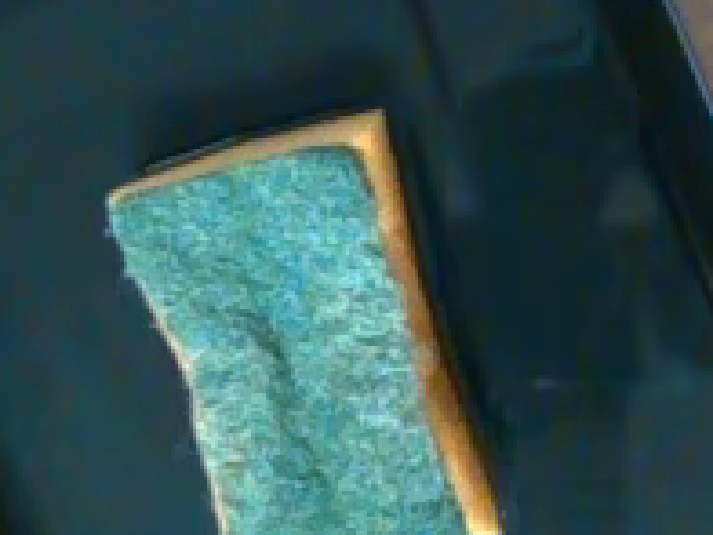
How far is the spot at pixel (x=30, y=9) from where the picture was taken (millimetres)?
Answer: 258 mm, roughly.
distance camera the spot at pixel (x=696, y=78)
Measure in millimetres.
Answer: It's about 200 mm away.
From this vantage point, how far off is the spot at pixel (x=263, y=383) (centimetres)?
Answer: About 22.9 cm from the camera.
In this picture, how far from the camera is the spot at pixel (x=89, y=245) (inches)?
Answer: The spot at pixel (x=89, y=245) sits about 10.3 in away.
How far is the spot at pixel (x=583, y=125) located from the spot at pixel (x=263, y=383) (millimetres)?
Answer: My estimate is 84 mm.
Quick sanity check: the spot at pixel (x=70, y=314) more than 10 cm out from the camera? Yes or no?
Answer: Yes.
